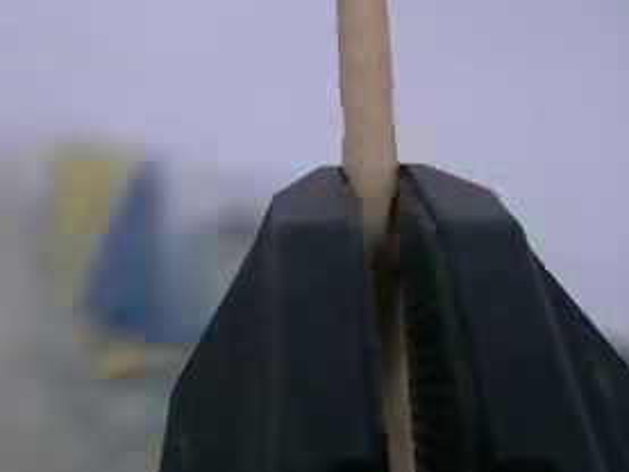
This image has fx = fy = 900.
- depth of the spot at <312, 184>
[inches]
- 3.4 in
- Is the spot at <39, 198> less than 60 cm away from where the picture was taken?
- yes
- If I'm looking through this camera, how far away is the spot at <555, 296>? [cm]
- 7.3 cm
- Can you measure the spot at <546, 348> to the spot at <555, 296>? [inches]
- 0.3 in
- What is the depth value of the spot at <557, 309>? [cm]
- 7.2 cm
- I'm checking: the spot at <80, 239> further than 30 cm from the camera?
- yes
